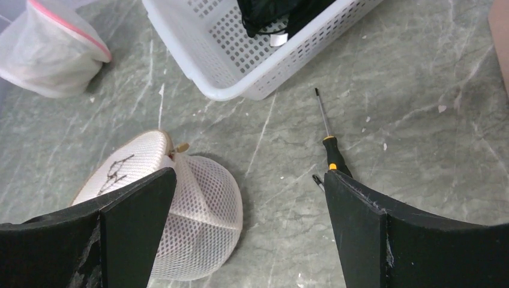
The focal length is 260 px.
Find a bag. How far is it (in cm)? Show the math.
Location: (53, 49)
Edges: (22, 87), (79, 17)
Apparent size = √((79 - 22)² + (87 - 17)²) = 90 px
True size ≈ 15.4 cm
Depth = focal length · true size / apparent size = 260 · 15.4 / 90 = 44.5 cm
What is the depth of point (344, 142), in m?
0.321
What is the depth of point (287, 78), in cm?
36.3
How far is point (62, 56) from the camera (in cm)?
44.0
